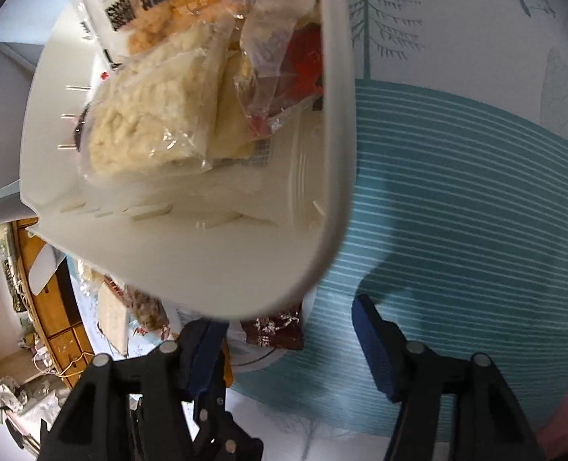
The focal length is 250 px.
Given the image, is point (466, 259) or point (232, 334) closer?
point (466, 259)

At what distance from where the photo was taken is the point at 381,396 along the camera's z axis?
4.83 inches

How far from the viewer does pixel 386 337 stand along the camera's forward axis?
8.0cm

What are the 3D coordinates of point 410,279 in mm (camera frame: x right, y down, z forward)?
(61, 24, 107)

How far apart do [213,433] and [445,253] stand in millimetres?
150

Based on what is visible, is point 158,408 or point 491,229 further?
point 491,229

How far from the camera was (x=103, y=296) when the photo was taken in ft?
0.68

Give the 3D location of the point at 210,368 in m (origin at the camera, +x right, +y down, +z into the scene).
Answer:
(-0.029, 0.053, 0.082)

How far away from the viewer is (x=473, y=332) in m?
0.10

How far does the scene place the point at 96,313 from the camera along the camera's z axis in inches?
10.46

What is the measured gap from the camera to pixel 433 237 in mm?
100

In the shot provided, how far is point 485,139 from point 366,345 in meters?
0.11

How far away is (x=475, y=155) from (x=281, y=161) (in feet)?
0.30

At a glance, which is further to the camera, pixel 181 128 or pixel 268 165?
pixel 268 165

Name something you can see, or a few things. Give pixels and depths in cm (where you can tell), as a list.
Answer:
- rice cake pack (149, 127): 7.4 cm
- white basket (226, 255)

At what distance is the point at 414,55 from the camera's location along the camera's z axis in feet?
0.28

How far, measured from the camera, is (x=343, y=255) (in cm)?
11.8

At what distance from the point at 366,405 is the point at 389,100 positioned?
18.2cm
